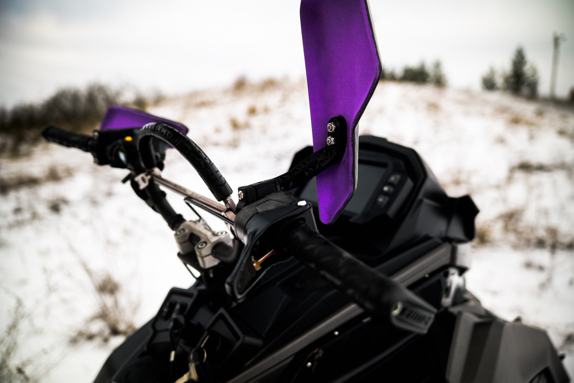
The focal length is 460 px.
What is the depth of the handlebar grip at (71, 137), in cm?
87.0
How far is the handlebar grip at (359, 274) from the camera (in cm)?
41.4
